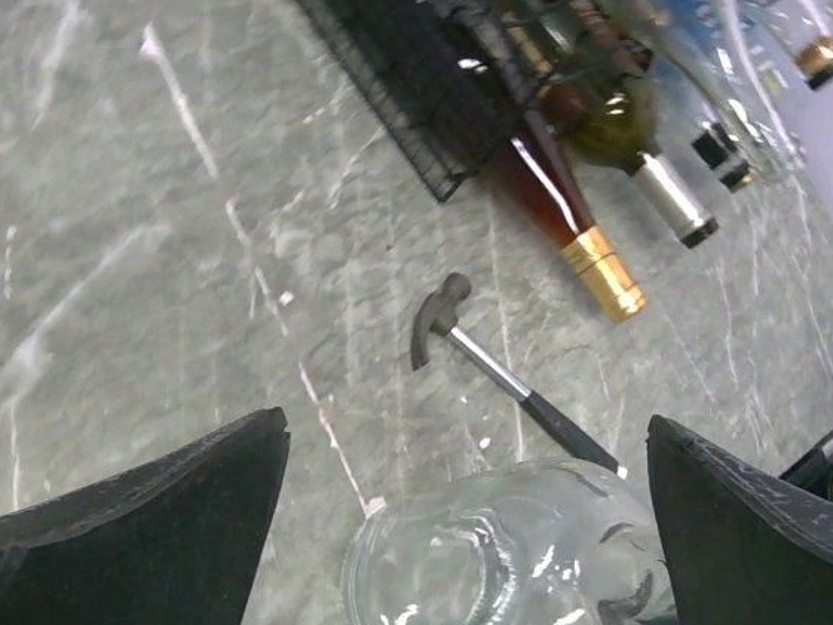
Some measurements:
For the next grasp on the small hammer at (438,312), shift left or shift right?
Left.
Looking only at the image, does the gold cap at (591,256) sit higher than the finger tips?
Yes.
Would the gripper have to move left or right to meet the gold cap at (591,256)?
Right.
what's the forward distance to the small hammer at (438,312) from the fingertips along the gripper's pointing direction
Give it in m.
0.179 meters.
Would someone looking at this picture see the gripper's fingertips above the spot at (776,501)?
Yes.
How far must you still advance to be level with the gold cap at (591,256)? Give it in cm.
22.8 centimeters.
